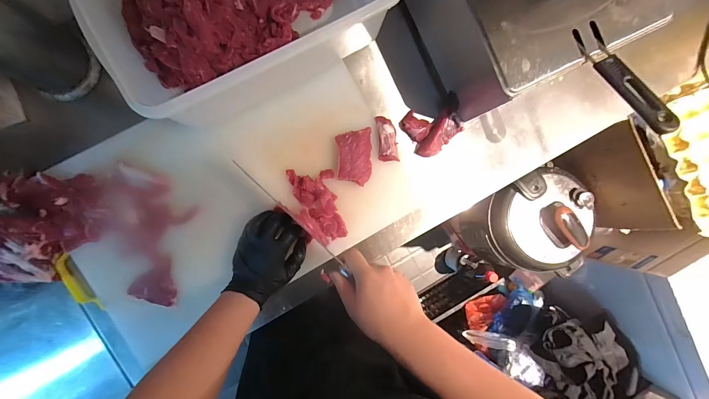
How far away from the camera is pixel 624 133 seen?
0.634 metres

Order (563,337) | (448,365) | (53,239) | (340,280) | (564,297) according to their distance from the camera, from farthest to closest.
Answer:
(564,297), (563,337), (53,239), (340,280), (448,365)

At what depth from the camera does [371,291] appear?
0.367 metres

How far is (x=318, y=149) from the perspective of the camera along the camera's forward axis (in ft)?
1.713

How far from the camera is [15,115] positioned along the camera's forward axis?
1.509 feet

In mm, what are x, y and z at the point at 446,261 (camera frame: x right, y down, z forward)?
(396, 268, 1301)

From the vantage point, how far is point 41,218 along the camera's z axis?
0.442 metres

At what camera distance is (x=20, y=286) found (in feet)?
1.595

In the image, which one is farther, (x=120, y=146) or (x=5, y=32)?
(x=120, y=146)

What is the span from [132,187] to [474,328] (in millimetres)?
1037

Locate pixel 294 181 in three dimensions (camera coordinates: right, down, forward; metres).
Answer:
(-0.100, -0.029, 0.503)

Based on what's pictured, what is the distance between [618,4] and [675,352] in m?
0.780

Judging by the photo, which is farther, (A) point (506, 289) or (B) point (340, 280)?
(A) point (506, 289)

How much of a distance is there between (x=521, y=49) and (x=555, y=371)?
878 mm

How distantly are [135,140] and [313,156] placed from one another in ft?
0.943

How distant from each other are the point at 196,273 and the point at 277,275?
0.141 meters

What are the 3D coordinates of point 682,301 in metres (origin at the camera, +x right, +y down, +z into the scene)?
(1.245, 0.387, 1.142)

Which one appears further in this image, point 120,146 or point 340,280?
point 120,146

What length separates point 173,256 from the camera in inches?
18.84

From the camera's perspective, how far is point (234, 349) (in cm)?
38.7

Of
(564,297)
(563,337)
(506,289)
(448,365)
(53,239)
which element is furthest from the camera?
(506,289)

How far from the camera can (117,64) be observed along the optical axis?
36.8cm

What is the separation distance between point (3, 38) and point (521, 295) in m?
1.253
